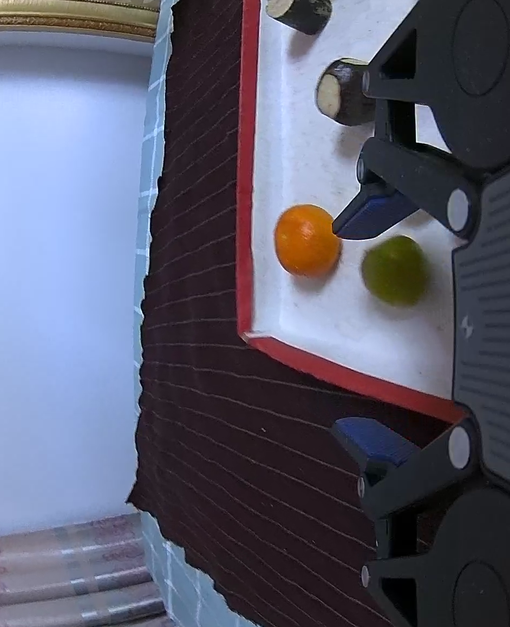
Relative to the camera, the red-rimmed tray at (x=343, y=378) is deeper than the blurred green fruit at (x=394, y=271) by 2.8 cm.
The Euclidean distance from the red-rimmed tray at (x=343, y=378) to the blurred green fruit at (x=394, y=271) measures 6.2 cm.
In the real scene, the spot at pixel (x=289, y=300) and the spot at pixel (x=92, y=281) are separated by 67.1 cm, point to point.
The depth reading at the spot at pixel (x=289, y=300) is 28.4 cm.
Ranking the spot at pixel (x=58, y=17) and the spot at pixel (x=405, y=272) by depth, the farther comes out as the spot at pixel (x=58, y=17).
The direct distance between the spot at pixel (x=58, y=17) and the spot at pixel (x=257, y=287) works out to 67.6 cm.
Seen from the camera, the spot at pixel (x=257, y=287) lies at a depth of 28.0 cm.
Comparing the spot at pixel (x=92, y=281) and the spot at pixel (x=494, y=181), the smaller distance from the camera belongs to the spot at pixel (x=494, y=181).
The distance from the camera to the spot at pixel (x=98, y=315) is 86.4 cm.
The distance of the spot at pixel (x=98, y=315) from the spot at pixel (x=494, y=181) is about 90.0 cm.
